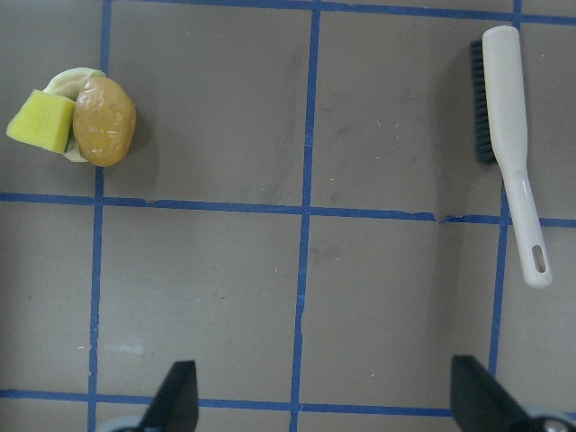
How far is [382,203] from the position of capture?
1.619 ft

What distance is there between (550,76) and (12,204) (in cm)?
64.9

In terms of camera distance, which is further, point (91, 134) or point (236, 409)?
point (236, 409)

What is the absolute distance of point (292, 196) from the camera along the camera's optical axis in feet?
1.61

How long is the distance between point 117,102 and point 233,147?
0.13 m

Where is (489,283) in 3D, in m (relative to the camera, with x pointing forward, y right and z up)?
(0.500, 0.240, -0.079)

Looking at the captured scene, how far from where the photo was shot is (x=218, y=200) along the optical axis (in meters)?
0.49

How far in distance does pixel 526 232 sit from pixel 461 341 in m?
0.16

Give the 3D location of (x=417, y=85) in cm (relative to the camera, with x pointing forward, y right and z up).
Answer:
(48.5, 14.9, 15.4)

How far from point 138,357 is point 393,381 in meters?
0.31

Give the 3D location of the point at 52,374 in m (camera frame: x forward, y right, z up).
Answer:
(0.502, -0.286, -0.190)

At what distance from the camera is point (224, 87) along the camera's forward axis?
0.48 metres

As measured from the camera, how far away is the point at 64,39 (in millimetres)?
479

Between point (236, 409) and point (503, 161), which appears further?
point (236, 409)

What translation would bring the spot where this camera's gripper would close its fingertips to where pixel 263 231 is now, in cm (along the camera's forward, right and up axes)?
(33.4, -4.3, 4.1)

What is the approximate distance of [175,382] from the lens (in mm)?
128

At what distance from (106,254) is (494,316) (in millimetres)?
470

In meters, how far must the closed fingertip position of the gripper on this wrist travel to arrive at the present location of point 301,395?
0.38

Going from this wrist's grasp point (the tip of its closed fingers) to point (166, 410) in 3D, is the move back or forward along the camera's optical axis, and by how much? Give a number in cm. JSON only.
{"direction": "back", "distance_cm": 4.7}

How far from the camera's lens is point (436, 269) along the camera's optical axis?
0.50 metres

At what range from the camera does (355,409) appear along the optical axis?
1.669ft

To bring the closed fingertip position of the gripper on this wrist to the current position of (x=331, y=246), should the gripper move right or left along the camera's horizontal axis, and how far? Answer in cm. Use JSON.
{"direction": "right", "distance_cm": 3.8}

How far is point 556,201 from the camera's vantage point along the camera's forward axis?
495mm

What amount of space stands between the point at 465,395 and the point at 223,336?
401mm
